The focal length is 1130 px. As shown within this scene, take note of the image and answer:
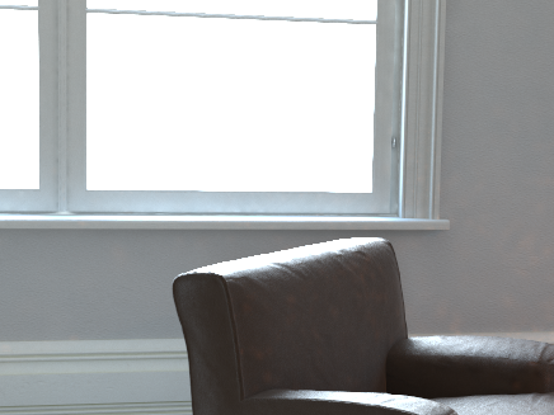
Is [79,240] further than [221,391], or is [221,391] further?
[79,240]

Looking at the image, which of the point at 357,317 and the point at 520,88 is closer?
the point at 357,317

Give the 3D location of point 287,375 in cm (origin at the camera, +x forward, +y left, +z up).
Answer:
(281, -3, -41)

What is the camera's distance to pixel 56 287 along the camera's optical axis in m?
3.89

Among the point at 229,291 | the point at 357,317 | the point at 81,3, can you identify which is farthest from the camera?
the point at 81,3

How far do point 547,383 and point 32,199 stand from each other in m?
1.86

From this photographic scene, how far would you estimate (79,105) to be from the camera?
386 cm

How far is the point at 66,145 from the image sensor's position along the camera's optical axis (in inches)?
152

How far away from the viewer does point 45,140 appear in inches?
152

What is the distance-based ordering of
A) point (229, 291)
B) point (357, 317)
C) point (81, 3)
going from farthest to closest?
point (81, 3) > point (357, 317) > point (229, 291)

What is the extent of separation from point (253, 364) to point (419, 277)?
140cm

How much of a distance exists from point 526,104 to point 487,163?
0.25m

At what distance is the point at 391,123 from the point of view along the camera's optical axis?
13.0 ft

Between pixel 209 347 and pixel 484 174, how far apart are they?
5.22ft

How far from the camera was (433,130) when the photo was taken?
3.90 meters

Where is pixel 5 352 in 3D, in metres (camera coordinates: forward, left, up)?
(3.88, 0.89, -0.48)

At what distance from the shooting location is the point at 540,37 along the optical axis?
3.93m

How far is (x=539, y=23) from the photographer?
3924 millimetres

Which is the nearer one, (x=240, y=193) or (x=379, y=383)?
(x=379, y=383)

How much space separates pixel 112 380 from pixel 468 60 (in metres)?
1.64

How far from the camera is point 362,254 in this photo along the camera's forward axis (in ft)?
10.4

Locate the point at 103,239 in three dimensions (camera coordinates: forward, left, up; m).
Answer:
(3.89, 0.57, -0.11)

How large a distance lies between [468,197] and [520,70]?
0.49 meters
